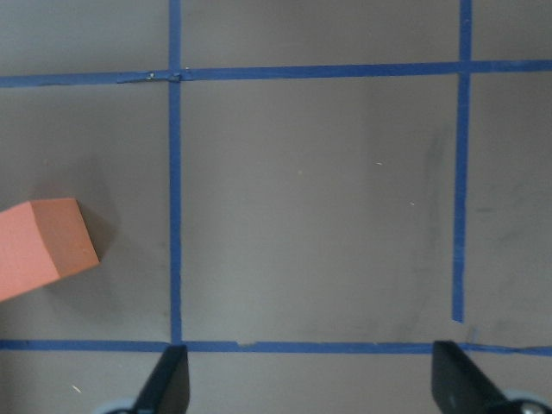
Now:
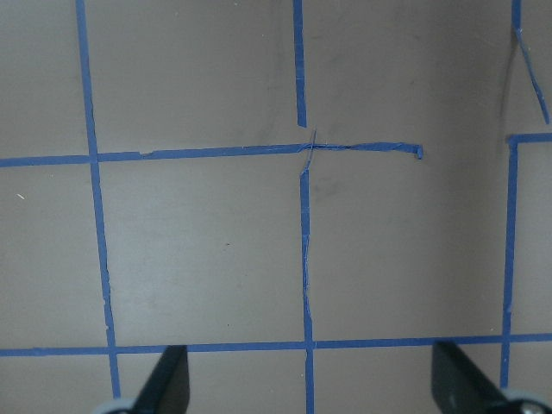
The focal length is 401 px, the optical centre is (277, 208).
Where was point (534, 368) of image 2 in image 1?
out of view
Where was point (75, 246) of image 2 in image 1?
out of view
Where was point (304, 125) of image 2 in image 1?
[459, 319]
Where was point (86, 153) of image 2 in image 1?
[167, 338]
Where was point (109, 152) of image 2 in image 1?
[197, 339]
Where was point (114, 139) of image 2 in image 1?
[205, 323]
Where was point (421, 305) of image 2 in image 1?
out of view
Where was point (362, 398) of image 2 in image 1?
out of view
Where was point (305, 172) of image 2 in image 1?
hidden
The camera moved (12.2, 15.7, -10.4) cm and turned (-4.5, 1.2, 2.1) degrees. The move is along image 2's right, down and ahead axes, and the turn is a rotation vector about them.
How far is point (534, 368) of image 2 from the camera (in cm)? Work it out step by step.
In image 1: out of view, so can't triangulate
Estimated depth ~ 48.8 cm
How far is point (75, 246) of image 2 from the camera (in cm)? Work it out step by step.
In image 1: out of view, so can't triangulate
Estimated depth ~ 48.5 cm
